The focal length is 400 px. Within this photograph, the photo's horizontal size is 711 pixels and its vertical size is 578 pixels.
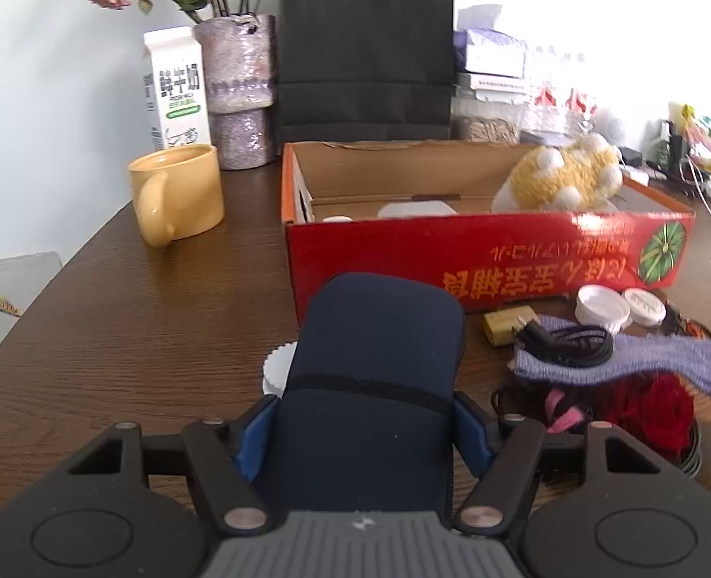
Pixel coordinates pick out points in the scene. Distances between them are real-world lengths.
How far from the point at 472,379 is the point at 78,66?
83.0 centimetres

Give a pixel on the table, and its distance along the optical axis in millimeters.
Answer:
(141, 330), 252 millimeters

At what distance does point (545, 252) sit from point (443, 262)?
0.233ft

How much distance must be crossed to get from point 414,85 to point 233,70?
0.861 feet

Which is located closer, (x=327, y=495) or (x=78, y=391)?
(x=327, y=495)

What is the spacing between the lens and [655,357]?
15.1 centimetres

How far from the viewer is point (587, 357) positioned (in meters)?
0.178

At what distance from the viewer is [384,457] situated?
117 mm

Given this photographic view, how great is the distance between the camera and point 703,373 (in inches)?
5.34

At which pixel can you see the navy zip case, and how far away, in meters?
[375, 373], 0.131 meters

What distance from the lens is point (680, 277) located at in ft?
1.011

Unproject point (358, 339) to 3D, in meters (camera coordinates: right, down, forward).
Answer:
(0.001, 0.017, 0.137)

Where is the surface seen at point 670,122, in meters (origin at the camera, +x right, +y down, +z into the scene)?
(0.709, -0.387, 0.646)

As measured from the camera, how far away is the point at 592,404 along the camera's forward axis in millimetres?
157

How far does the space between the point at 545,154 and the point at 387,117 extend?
345 millimetres

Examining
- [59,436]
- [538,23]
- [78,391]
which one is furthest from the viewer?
[538,23]

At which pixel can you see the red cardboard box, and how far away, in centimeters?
[475, 254], 23.0 centimeters

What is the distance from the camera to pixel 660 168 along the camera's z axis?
67.7cm

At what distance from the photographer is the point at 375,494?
0.111 m

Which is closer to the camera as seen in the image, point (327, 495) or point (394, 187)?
point (327, 495)
